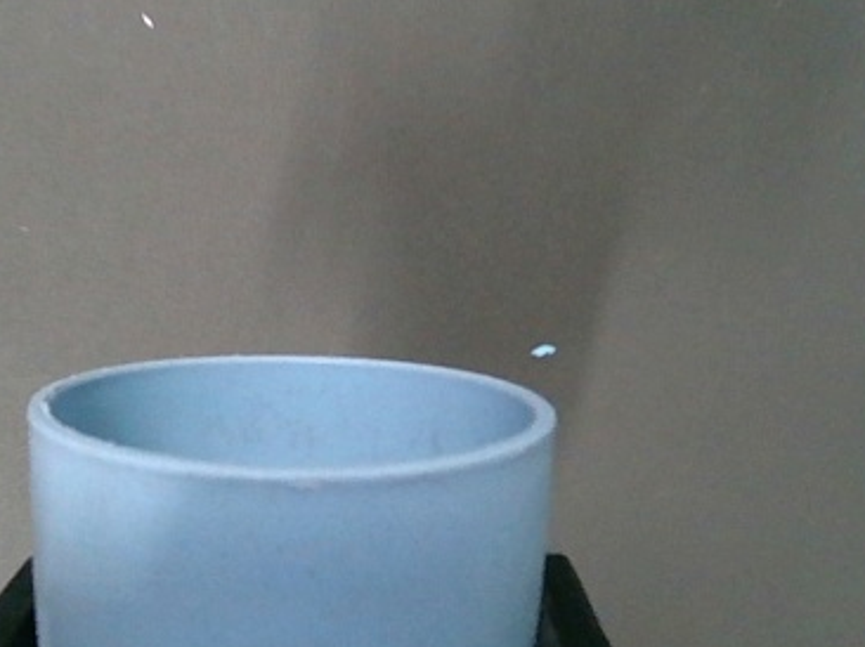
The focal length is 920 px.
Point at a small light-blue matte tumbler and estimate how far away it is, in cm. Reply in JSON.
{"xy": [289, 546], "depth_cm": 10.7}
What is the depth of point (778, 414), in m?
0.304
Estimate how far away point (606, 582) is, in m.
0.303
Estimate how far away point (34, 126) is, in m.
0.275
